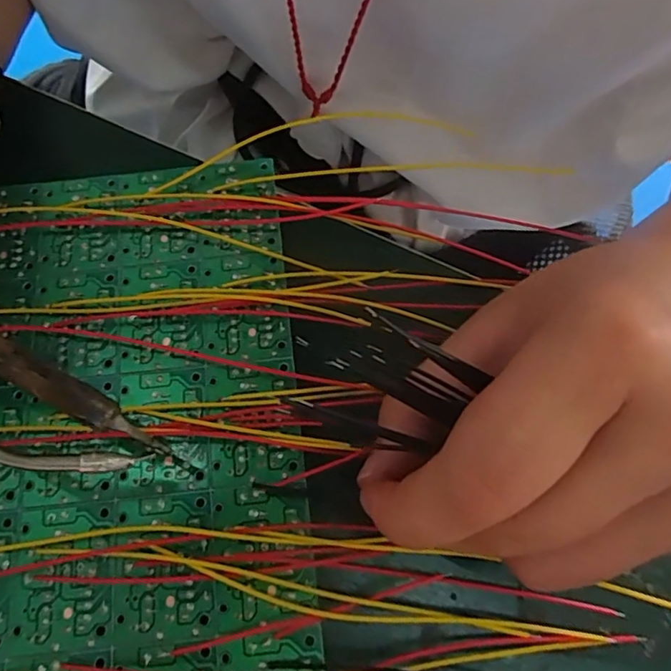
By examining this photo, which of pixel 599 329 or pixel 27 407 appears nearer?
pixel 599 329

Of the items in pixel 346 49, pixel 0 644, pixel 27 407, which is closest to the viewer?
pixel 0 644

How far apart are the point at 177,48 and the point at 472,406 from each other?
0.24 m

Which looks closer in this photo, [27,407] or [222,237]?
[27,407]

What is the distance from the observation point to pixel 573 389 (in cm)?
10.6

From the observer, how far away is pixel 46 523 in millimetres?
144

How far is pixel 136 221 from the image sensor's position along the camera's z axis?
0.18 metres

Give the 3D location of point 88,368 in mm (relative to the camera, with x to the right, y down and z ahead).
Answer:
(-73, 10, 159)

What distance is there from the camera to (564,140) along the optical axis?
237mm

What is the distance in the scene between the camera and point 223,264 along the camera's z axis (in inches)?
6.78

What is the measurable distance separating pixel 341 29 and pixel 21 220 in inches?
5.29

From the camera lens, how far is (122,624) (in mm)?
137

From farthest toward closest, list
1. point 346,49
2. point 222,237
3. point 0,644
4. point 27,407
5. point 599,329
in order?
point 346,49, point 222,237, point 27,407, point 0,644, point 599,329

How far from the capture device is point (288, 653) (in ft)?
0.45

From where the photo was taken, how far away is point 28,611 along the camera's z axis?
13.6cm

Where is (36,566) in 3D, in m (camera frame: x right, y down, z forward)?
(-0.077, 0.059, 0.139)

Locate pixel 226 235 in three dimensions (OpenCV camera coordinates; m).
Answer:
(-0.035, -0.032, 0.175)

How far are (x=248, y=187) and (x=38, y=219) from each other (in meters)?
0.07

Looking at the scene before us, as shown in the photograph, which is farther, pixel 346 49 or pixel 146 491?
pixel 346 49

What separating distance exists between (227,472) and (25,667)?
0.07 meters

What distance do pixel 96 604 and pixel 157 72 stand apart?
0.24 metres

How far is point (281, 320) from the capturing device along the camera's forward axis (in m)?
0.17
